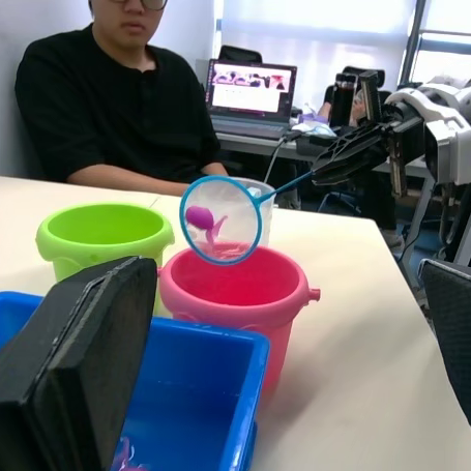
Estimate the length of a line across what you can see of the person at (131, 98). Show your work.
True span ≈ 44.3 cm
Endpoints: (31, 140), (193, 73)
Apparent span = √((193 − 31)² + (140 − 73)²) = 175 px
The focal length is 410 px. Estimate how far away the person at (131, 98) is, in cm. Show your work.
Depth = focal length × true span ÷ apparent span = 410 × 44.3 ÷ 175 = 103.8 cm
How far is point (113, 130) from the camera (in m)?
0.96
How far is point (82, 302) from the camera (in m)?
0.07
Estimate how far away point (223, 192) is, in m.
0.33
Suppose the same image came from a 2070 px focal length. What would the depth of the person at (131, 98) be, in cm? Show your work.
Depth = focal length × true span ÷ apparent span = 2070 × 44.3 ÷ 175 = 524.0 cm
